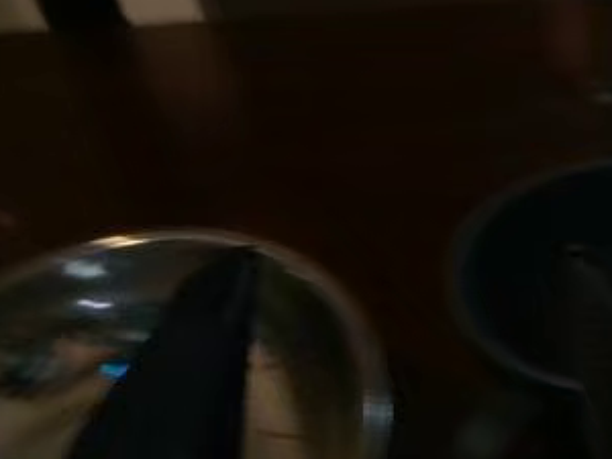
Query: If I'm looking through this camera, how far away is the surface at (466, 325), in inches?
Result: 10.7
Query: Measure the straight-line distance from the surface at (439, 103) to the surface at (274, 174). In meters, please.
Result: 0.112
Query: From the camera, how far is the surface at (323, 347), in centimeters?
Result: 28.1
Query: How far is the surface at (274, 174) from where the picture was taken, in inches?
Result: 19.2
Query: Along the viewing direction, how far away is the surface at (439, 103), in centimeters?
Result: 50.6
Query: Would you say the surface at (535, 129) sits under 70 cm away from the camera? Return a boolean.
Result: True
